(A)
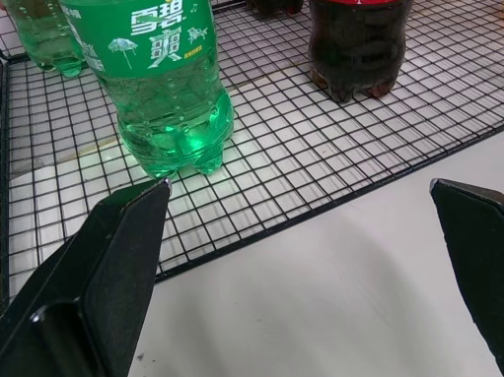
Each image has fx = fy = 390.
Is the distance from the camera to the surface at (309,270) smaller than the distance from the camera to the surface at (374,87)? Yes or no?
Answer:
yes
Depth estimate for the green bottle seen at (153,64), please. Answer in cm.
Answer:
15.8 centimeters
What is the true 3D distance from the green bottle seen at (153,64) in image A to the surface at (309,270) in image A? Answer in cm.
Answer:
10.9 centimeters
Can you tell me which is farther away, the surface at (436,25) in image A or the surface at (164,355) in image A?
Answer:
the surface at (436,25) in image A
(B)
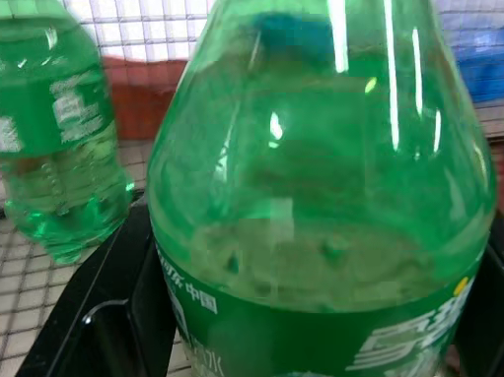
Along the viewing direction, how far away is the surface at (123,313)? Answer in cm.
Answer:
6.3 centimeters
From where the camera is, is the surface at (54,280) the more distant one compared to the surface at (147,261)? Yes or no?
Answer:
yes
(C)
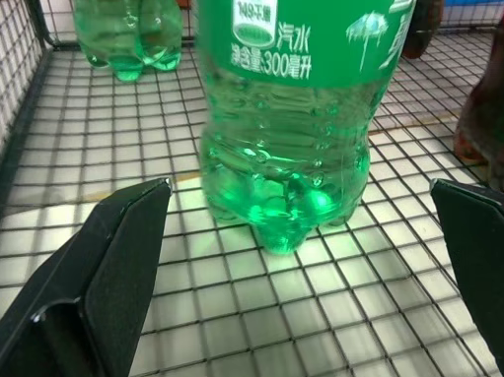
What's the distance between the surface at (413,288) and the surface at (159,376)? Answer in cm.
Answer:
8.8 centimeters
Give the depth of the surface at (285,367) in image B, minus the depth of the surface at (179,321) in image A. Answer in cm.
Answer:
-10.2 centimeters
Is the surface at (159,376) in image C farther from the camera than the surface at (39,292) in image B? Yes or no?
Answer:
no
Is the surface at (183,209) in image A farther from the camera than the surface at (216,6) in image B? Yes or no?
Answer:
yes
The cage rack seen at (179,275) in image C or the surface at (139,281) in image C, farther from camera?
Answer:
the cage rack seen at (179,275) in image C
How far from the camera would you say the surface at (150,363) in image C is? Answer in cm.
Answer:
11.5 centimeters
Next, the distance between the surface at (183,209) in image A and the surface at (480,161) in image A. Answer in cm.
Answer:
16.1 centimeters
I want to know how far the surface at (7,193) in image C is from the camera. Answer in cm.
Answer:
16.5 centimeters
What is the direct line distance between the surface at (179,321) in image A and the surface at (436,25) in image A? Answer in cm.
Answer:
31.0 centimeters
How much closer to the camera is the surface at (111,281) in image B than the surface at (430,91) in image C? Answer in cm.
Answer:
18.2 centimeters
